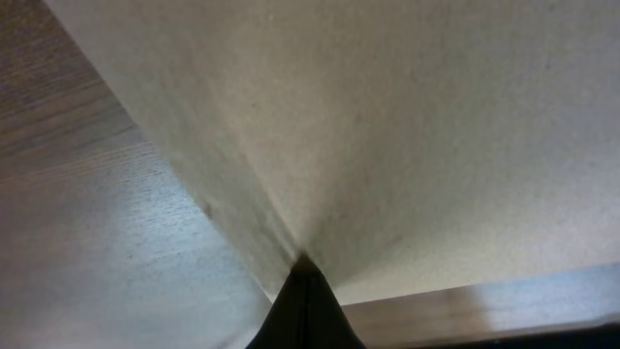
> Compare the depth of pixel (281, 314) and pixel (217, 263). Which is farther?
pixel (217, 263)
> distance camera pixel (48, 255)
Round it.
10 inches
> Compute the norm of the vector from pixel (59, 200) to pixel (42, 330). Round it.
8 inches
> Estimate the camera's range to pixel (561, 333). Round it.
12 inches
> depth from camera for pixel (42, 330)
Round it.
13 inches
> Find the distance between pixel (59, 200) and the camera. Round it.
8 inches
